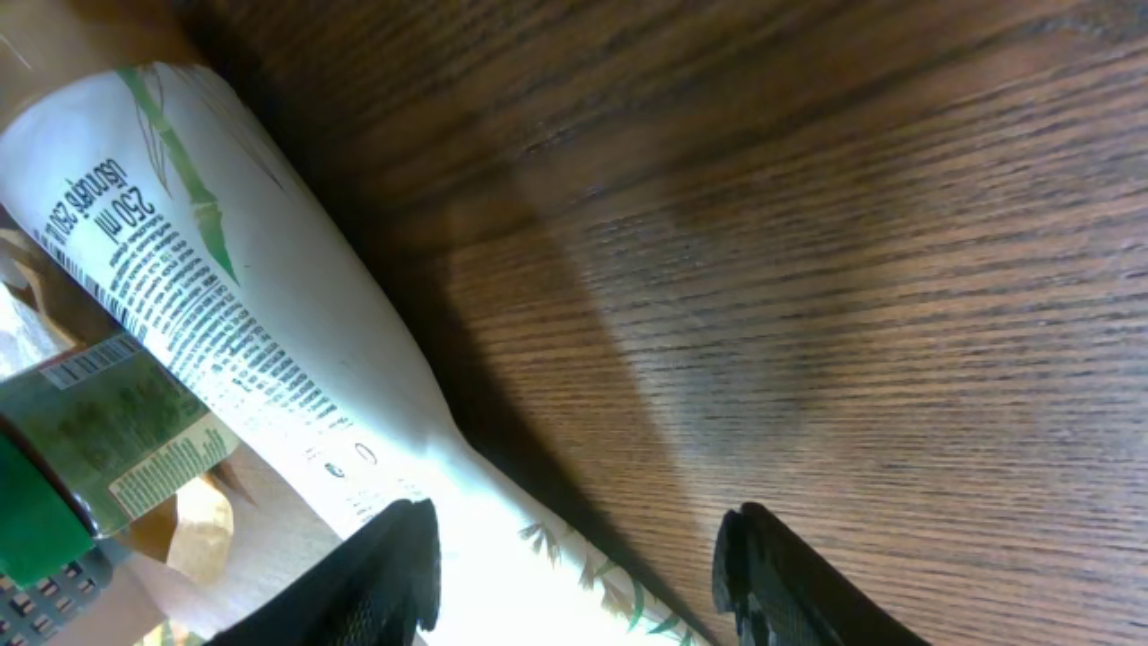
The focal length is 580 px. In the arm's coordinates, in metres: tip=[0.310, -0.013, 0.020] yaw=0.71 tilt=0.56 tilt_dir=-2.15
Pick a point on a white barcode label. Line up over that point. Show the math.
White barcode label: pixel (113, 350)
Going straight down, the gripper lands at: (646, 425)
Error right in the image ≈ -0.204 m
Error up in the image ≈ -0.045 m, ignoring height (the point only appears above the landing spot because of the viewpoint)
Image right, in the arm's axes = (cos(yaw), sin(yaw)) = (cos(0.71), sin(0.71)) = (0.758, 0.652)
Image up, in the arm's axes = (-sin(yaw), cos(yaw)) = (-0.652, 0.758)
Move = error right × image right + error up × image up = -0.204 × (0.758, 0.652) + (-0.045) × (-0.652, 0.758) = (-0.125, -0.167) m
Target = tip + move = (0.310, -0.013) + (-0.125, -0.167) = (0.185, -0.180) m
Length of the move = √((-0.125)² + (-0.167)²) = 0.209 m
Lined up before the move (within 0.02 m)? 0.209 ≥ 0.02, so no
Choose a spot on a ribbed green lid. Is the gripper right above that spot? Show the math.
Ribbed green lid: pixel (45, 539)
Going straight down, the gripper lands at: (646, 425)
Error right in the image ≈ -0.174 m
Error up in the image ≈ -0.080 m
Image right, in the arm's axes = (cos(yaw), sin(yaw)) = (cos(0.71), sin(0.71)) = (0.758, 0.652)
Image up, in the arm's axes = (-sin(yaw), cos(yaw)) = (-0.652, 0.758)
Move = error right × image right + error up × image up = -0.174 × (0.758, 0.652) + (-0.080) × (-0.652, 0.758) = (-0.080, -0.174) m
Target = tip + move = (0.310, -0.013) + (-0.080, -0.174) = (0.230, -0.187) m
Length of the move = √((-0.080)² + (-0.174)²) = 0.192 m
Lined up (within 0.02 m)? 0.192 ≥ 0.02, so no
